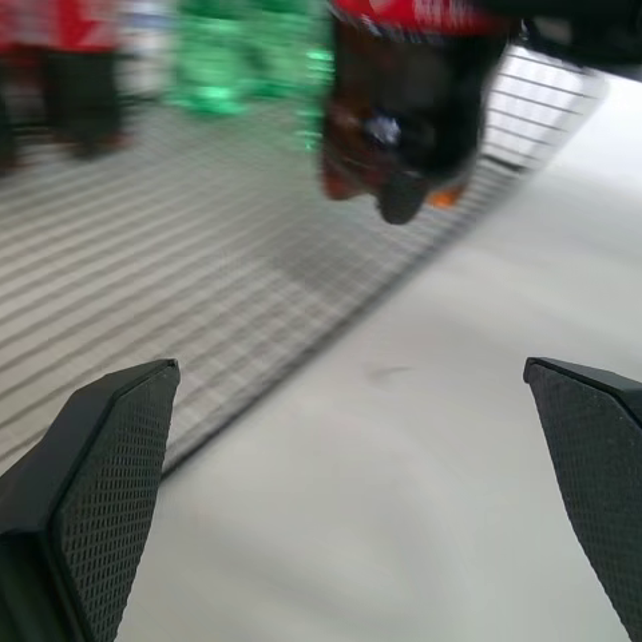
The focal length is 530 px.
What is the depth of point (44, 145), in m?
0.334
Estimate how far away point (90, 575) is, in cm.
6.5
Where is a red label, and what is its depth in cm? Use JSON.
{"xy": [443, 20], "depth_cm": 14.7}
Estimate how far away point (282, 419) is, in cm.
20.7
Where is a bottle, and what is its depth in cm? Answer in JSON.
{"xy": [416, 70], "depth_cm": 15.8}
